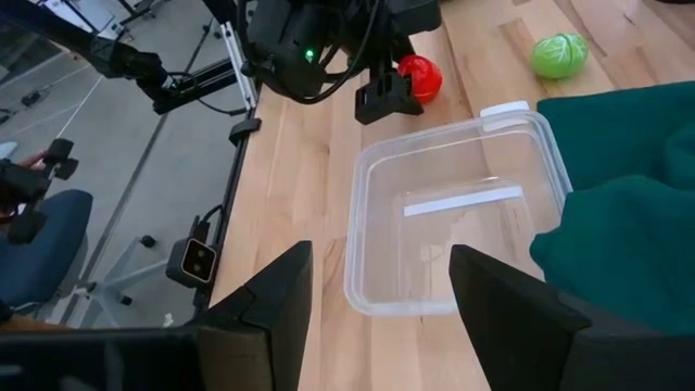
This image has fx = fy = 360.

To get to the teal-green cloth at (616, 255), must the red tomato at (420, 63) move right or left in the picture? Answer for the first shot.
right

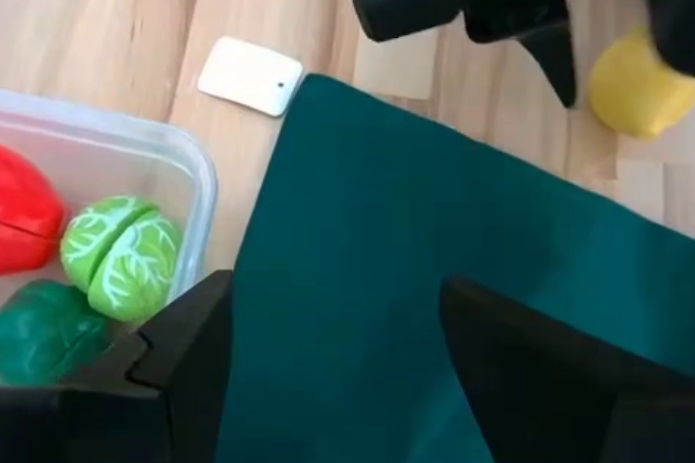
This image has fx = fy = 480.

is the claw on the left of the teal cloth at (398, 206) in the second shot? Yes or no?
yes

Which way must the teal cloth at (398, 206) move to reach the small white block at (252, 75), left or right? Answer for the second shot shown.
left

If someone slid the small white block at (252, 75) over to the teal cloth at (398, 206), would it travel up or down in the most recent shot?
down

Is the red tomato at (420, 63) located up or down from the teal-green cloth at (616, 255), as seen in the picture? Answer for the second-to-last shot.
up

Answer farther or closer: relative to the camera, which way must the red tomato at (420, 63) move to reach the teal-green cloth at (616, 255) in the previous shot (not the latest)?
closer

